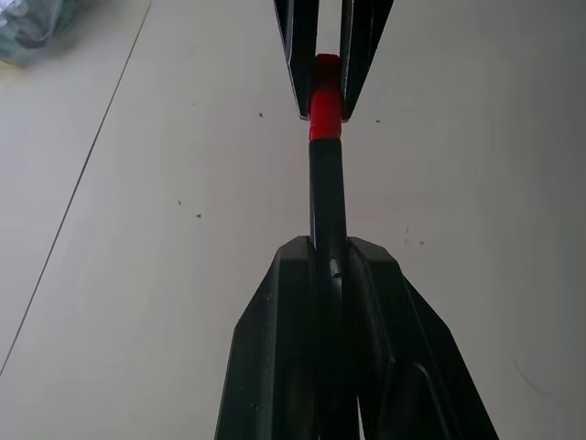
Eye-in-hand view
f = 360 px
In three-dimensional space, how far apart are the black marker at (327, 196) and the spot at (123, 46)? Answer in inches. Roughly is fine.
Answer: about 13 inches
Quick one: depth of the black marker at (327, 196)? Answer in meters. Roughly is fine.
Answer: about 0.09 meters
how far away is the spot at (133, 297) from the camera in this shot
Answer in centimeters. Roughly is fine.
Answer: about 19 centimeters
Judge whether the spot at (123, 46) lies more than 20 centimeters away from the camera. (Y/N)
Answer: Y
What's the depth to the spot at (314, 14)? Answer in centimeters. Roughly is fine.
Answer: about 10 centimeters
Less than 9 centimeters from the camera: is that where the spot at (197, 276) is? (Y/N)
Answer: N
